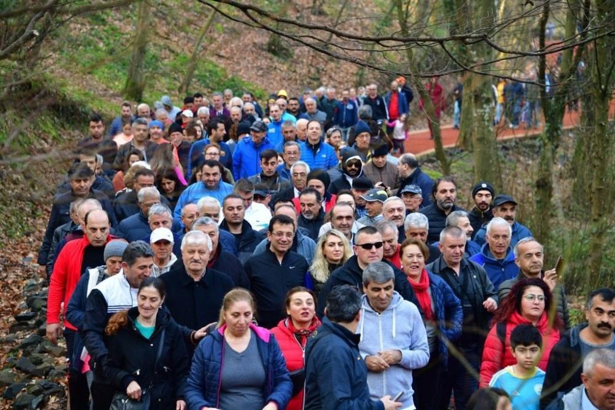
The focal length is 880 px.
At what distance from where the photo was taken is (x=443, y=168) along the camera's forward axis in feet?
66.4

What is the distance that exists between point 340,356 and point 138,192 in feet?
17.3

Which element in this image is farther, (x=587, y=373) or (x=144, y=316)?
(x=144, y=316)

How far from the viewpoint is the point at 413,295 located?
768cm

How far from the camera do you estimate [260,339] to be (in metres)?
6.92

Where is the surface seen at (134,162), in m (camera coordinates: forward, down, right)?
(12.17, -0.58, -2.39)

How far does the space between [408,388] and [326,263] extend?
1710mm

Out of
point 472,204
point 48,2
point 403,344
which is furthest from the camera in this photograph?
point 472,204

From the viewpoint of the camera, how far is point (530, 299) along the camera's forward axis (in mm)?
7254

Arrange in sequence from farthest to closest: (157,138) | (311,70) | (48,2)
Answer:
(311,70) → (157,138) → (48,2)

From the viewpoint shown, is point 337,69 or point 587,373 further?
point 337,69

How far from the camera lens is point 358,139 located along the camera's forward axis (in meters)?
14.7

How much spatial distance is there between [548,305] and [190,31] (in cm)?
2561

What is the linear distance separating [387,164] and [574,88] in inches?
147

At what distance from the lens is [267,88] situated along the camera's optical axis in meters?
35.5

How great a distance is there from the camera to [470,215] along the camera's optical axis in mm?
10867

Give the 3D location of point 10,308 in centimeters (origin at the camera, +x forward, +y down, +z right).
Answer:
(1368, 160, -461)

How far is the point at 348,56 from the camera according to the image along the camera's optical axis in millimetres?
5566

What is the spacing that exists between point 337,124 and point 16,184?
20.2m

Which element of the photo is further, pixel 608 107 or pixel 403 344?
pixel 608 107

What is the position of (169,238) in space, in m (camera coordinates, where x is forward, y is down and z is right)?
(8.29, 0.32, -1.30)

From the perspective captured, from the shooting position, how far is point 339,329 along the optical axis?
6.08 meters

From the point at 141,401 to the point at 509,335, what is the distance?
3.03 meters
